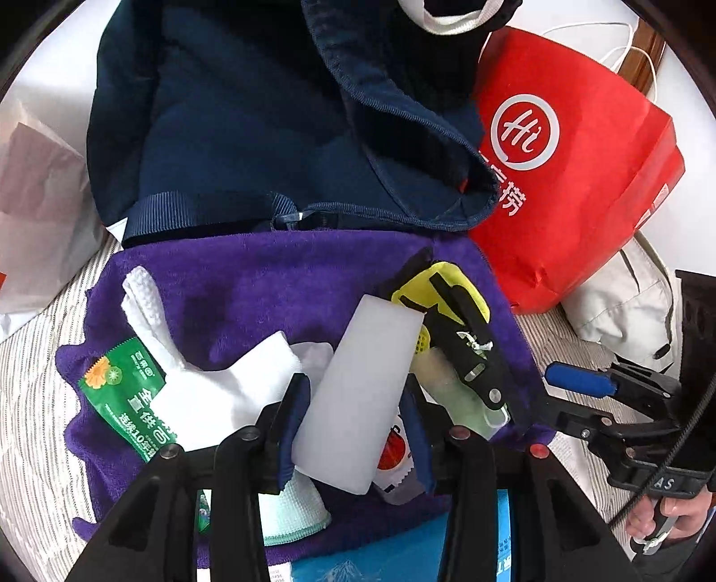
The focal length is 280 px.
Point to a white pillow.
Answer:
[622,309]

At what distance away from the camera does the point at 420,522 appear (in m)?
0.113

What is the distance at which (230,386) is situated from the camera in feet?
0.377

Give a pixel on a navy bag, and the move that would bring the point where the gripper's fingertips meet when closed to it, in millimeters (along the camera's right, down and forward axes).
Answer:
(251, 117), offset (-87, -199, 48)

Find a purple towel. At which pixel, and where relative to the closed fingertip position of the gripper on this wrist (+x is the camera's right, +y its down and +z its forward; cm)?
(251, 287), offset (-7.8, -5.3, 6.8)

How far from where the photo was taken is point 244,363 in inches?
4.77

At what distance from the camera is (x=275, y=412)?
9.0cm

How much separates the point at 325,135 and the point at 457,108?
13.5cm

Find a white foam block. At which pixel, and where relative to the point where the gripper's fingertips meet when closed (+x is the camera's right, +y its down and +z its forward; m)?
(358, 390), offset (0.002, -0.003, -0.023)

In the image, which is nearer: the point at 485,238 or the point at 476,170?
the point at 476,170

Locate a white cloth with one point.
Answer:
[215,390]

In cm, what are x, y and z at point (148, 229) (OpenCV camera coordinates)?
(-13.7, -5.4, 13.9)

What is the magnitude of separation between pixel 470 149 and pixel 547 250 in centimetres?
11.8

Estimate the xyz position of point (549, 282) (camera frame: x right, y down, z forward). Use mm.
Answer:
(187, -27, 214)

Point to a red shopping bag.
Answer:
(577, 166)

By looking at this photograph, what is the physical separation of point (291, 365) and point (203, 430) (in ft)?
0.174

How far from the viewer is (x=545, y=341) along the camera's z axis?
269mm

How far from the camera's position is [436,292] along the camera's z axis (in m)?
0.221

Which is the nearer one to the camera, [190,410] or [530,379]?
[190,410]

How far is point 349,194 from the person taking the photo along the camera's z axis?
22.9cm

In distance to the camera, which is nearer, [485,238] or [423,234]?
[423,234]

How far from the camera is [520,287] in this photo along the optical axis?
0.763 feet

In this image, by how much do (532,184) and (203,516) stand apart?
34.3 centimetres
